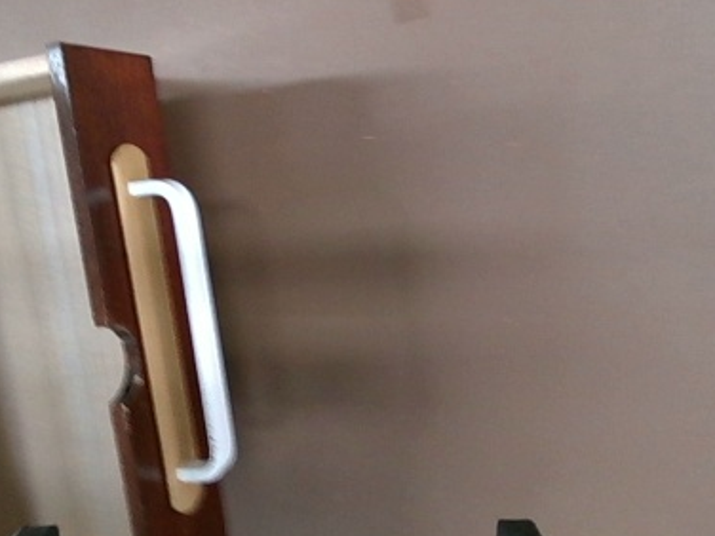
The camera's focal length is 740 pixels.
To be level with the white handle, the gripper must still advance 10 inches.
The gripper, to aim squarely at the white handle, must move in the image up.
In the photo, the white handle is found to the left of the gripper.
